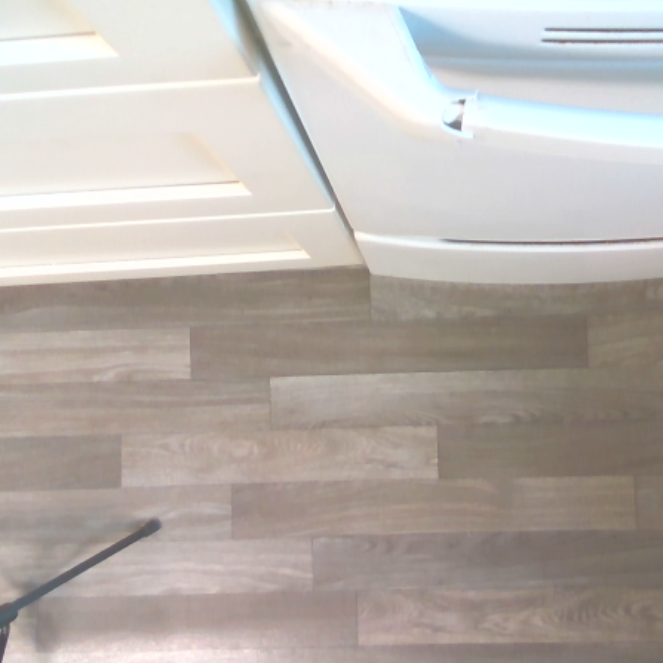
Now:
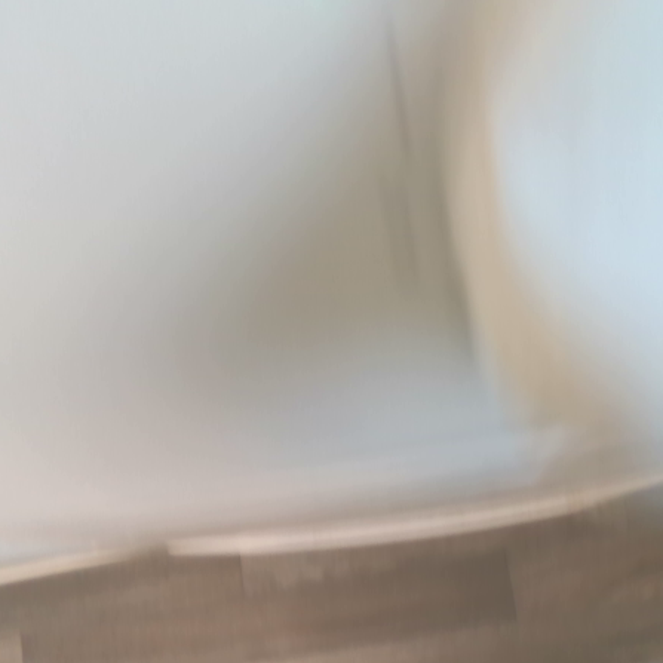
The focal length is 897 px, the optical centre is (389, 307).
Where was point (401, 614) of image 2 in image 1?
[494, 352]
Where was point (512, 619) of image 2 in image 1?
[584, 367]
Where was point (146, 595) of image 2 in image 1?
[291, 310]
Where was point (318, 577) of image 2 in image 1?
[430, 315]
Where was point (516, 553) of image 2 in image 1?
[595, 317]
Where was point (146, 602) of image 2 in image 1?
[290, 316]
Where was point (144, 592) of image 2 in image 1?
[289, 308]
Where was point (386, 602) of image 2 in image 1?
[483, 341]
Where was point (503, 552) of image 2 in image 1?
[584, 315]
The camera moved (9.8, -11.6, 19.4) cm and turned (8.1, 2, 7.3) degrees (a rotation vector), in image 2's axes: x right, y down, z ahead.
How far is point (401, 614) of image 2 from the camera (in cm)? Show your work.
In image 1: (494, 352)
Lens distortion: small
With the camera's turn undone = (494, 352) rotated by (-8.1, -2, -7.3) degrees = (477, 468)
Shift in y = 468 − 614 = -146 px
Pixels from centre = 468 − 307 = 161 px
Depth = (focal length × move down − pixels from centre × move ahead) ÷ shift = (897 × (-11.6) − 161 × 19.4) ÷ (-146) = (-10405.2 − 3123.4) ÷ (-146) = -13528.6 ÷ (-146) = 92.7 cm
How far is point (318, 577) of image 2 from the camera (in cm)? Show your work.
In image 1: (430, 315)
Lens distortion: small
With the camera's turn undone = (430, 315) rotated by (-8.1, -2, -7.3) degrees = (408, 439)
Shift in y = 439 − 577 = -138 px
Pixels from centre = 439 − 307 = 132 px
Depth = (focal length × move down − pixels from centre × move ahead) ÷ shift = (897 × (-11.6) − 132 × 19.4) ÷ (-138) = (-10405.2 − 2560.8) ÷ (-138) = -12966 ÷ (-138) = 94.0 cm
